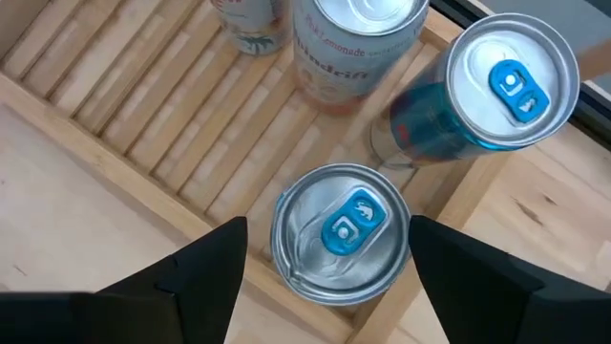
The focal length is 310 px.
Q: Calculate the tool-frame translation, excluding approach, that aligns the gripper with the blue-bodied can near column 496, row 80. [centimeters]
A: right 6.4 centimeters / up 4.8 centimeters
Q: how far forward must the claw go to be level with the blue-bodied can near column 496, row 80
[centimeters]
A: approx. 2.8 centimeters
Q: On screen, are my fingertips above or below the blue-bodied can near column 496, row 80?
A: below
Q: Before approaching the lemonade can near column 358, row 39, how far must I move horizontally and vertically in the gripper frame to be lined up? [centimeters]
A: right 1.4 centimeters / up 6.3 centimeters
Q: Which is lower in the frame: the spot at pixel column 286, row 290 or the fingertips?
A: the spot at pixel column 286, row 290
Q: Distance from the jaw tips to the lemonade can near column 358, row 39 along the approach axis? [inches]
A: approx. 2.1 inches
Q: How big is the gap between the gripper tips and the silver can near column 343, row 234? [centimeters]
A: approx. 0.6 centimeters
